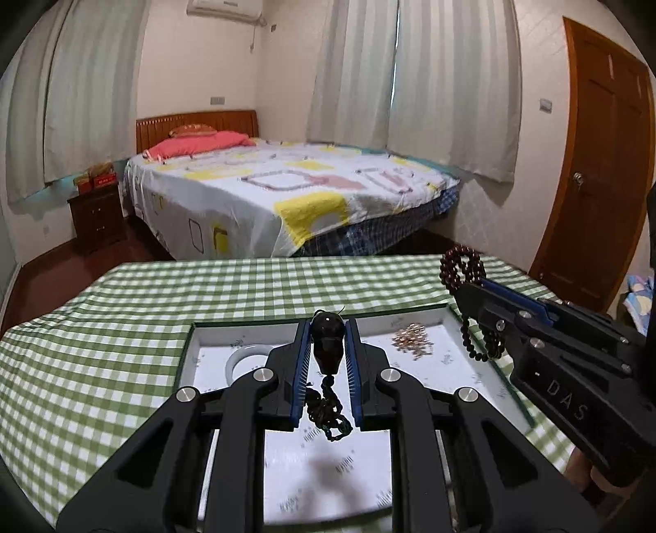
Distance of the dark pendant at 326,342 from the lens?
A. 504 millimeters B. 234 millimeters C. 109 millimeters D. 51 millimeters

C.

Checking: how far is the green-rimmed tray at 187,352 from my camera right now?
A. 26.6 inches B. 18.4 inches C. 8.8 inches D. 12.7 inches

C.

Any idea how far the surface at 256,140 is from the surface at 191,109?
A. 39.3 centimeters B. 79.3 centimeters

B.

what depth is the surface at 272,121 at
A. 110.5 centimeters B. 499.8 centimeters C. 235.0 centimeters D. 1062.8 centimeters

C.

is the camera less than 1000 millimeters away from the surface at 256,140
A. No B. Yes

A.

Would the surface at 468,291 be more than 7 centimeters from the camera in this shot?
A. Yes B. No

A.

